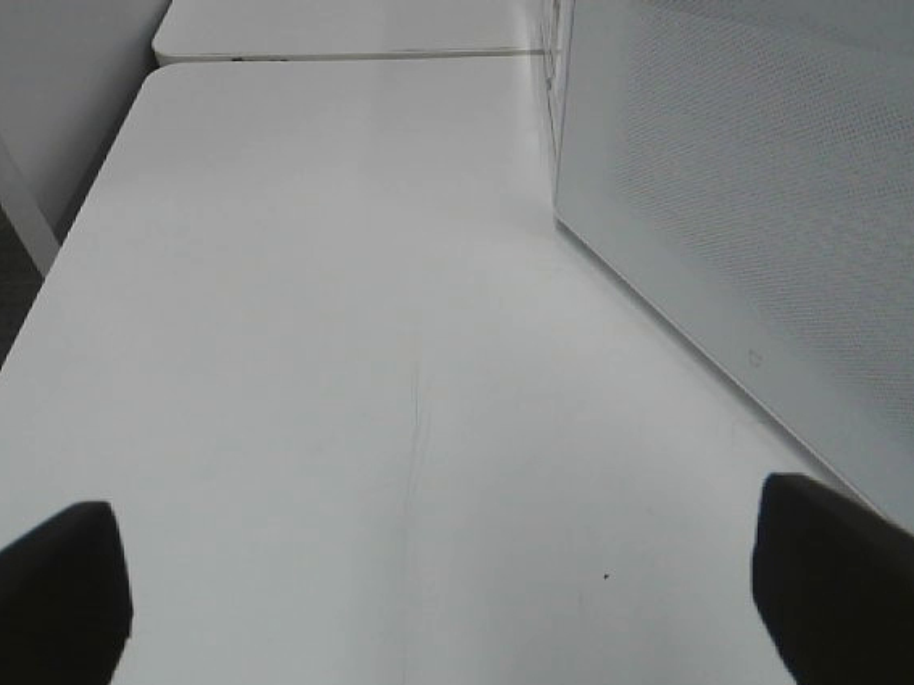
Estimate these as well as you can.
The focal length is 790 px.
Lateral offset, tool tip to the microwave at <771, 210>?
A) 15 cm right
B) 15 cm left
=> A)
